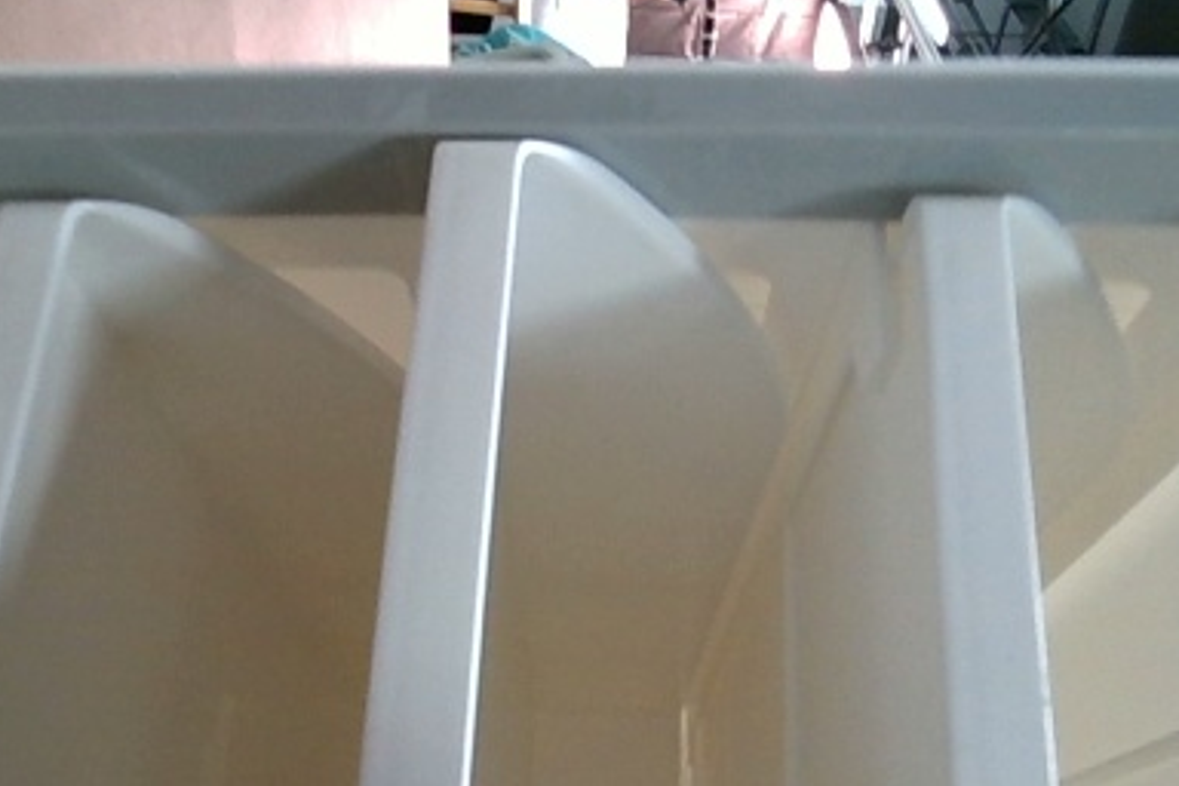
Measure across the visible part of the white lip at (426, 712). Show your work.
True size ≈ 1.3 cm
Edges: (366, 706), (476, 718)
Apparent size = √((476 - 366)² + (718 - 706)²) = 111 px
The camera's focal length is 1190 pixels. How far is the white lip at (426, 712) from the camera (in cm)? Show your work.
Depth = focal length × true size / apparent size = 1190 × 1.3 / 111 = 13.9 cm
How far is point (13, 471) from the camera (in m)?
0.162
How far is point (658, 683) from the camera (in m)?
0.418
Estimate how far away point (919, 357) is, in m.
0.166
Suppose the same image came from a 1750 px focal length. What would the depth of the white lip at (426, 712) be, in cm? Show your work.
Depth = focal length × true size / apparent size = 1750 × 1.3 / 111 = 20.5 cm
